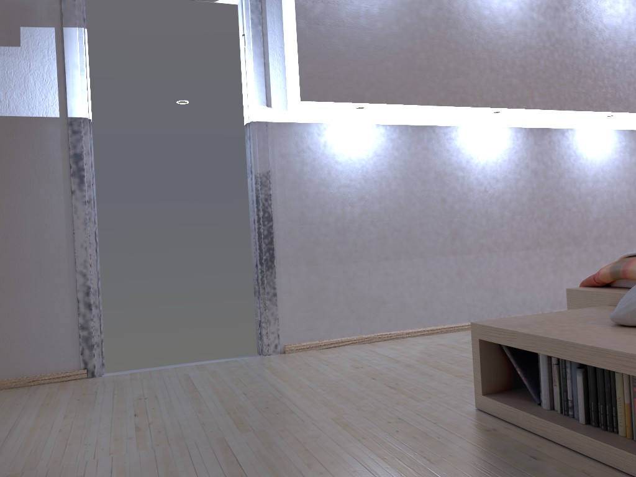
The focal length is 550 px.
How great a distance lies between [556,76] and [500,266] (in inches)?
50.0

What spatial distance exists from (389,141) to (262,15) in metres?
1.04

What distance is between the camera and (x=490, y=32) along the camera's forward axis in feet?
11.1

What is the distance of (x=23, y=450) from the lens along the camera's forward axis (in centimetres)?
178

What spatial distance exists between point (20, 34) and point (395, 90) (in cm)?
195

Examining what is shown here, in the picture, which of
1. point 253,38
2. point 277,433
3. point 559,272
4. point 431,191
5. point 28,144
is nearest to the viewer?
point 277,433

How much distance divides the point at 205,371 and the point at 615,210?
309cm

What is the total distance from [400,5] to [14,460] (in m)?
2.86

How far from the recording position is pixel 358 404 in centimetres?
207

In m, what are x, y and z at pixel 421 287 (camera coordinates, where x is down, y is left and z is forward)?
(0.30, -0.64, 3.42)

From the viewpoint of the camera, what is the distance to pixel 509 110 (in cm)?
345

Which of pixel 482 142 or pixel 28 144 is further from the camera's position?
pixel 482 142

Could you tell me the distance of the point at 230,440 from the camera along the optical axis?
69.4 inches

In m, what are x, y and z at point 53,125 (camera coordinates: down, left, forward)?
(-0.56, 1.31, 2.73)

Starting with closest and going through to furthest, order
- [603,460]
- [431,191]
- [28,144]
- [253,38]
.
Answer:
[603,460], [28,144], [253,38], [431,191]

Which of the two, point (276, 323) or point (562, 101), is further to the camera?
point (562, 101)

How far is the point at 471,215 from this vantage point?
140 inches

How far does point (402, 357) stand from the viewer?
2.83 m

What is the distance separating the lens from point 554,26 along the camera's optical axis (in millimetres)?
3542

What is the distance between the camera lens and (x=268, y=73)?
3115 mm

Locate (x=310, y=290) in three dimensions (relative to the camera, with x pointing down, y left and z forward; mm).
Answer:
(298, 41, 3168)

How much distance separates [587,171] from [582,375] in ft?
8.99

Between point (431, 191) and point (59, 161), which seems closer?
point (59, 161)
